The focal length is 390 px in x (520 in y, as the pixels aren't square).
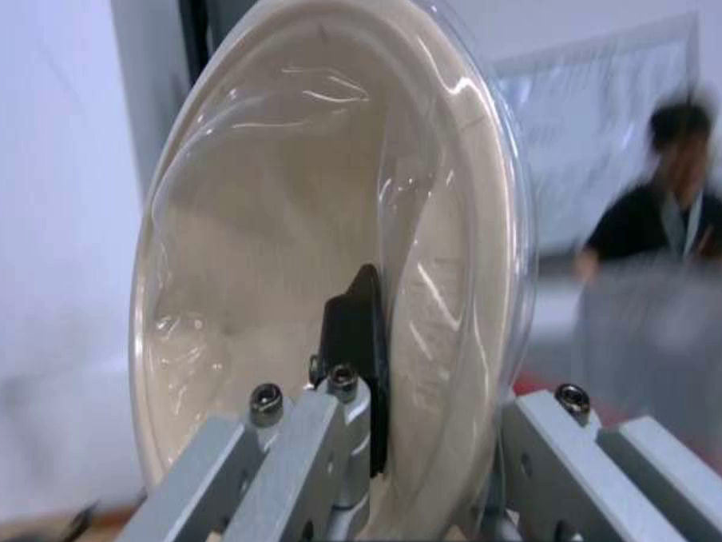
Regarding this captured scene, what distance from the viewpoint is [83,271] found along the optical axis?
2.443 feet

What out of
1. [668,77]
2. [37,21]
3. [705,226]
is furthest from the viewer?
[668,77]

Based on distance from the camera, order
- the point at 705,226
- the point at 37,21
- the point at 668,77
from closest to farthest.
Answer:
the point at 37,21, the point at 705,226, the point at 668,77

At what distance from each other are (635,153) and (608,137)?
18.4 centimetres

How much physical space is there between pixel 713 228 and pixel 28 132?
2.190 meters

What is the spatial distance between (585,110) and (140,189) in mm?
2499

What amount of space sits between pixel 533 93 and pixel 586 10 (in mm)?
505

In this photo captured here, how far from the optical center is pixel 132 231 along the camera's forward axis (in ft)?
2.357

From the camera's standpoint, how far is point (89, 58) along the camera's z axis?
0.695 metres

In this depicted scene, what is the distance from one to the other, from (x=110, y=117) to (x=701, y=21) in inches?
121.62

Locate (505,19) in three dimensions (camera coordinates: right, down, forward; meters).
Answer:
(0.915, -1.190, 2.431)

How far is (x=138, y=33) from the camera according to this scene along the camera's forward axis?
0.732 metres

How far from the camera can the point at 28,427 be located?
0.793 meters

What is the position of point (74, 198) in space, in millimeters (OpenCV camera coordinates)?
(-543, -103, 729)

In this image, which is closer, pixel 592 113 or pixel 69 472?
pixel 69 472

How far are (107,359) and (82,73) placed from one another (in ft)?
1.332

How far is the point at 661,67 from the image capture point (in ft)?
7.521

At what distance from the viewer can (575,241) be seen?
96.90 inches

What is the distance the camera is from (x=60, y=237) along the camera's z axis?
2.427 feet

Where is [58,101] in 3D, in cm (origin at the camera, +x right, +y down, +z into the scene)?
(-55.7, -23.4, 70.9)

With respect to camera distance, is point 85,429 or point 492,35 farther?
point 492,35

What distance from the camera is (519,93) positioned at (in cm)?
237.4
